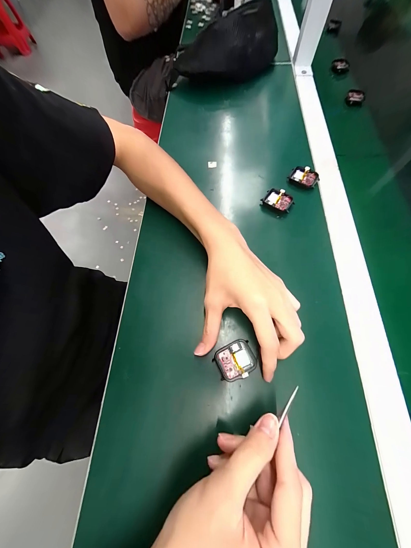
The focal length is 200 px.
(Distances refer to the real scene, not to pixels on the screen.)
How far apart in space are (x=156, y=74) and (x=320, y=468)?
1.157 meters

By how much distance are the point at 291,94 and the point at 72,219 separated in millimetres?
1370

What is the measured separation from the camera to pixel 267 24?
473 millimetres

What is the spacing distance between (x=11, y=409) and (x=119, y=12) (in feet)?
3.430

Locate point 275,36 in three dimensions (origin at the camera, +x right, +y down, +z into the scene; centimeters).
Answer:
(17.2, -58.5, 49.6)

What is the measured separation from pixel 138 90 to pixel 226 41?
0.567 metres

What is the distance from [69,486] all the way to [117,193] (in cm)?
159.4

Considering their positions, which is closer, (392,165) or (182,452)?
(182,452)

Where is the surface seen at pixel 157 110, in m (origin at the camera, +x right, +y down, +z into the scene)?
(-0.196, -0.673, 0.830)

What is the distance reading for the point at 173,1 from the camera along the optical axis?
2.061 feet

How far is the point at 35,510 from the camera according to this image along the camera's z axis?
35.03 inches

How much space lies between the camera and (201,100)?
467 millimetres

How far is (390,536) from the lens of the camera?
24.6 cm

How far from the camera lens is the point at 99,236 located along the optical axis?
1.237 meters

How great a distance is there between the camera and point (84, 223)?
51.23 inches

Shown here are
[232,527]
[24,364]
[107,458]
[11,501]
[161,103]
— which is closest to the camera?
[232,527]

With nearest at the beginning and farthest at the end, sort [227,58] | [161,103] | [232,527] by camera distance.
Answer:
[232,527] < [227,58] < [161,103]

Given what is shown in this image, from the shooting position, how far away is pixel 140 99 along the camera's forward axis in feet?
2.756

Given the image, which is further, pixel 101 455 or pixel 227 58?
pixel 227 58

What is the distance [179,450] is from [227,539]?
0.144 meters

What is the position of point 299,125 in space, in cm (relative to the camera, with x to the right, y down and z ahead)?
(27.3, -42.7, 58.1)

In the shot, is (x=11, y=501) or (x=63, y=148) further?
(x=11, y=501)

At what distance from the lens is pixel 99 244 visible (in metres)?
1.214
